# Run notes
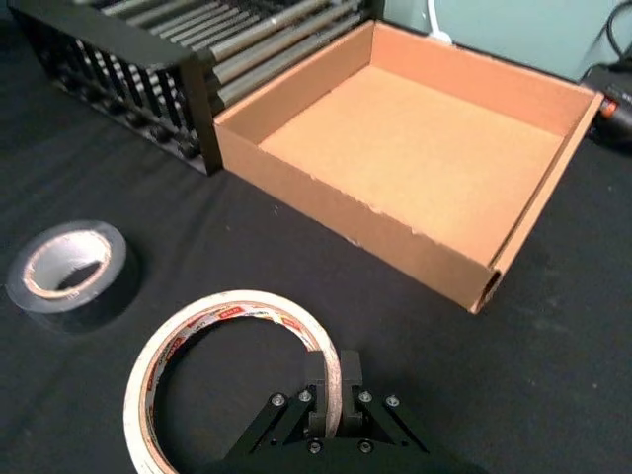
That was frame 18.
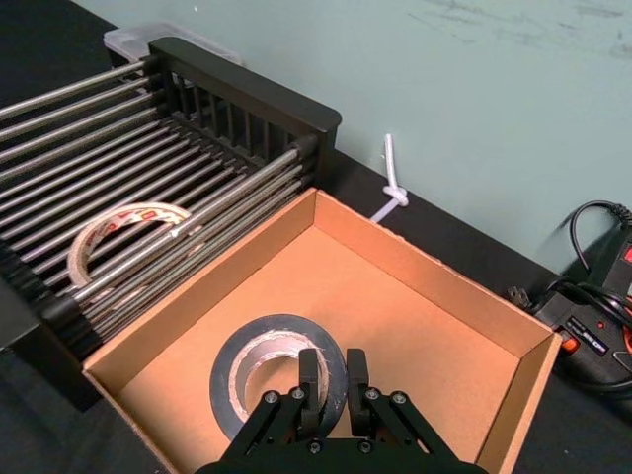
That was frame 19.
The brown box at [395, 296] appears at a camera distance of 29.3 cm.
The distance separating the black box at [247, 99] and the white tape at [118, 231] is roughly 14.7 cm.
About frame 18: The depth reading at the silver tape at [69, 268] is 22.4 cm.
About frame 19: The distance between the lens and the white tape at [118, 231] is 30.7 cm.
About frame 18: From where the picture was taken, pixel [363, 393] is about 15.6 cm away.
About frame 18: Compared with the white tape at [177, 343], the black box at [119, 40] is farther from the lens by 4.0 cm.
